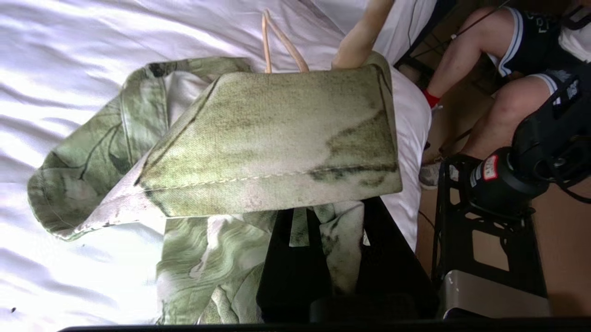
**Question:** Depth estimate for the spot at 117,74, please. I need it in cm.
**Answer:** 34.4

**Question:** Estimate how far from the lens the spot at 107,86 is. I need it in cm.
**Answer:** 33.1

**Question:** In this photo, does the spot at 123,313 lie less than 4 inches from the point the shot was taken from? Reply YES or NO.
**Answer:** NO

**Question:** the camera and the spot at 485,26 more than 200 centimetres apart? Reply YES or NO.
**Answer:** NO

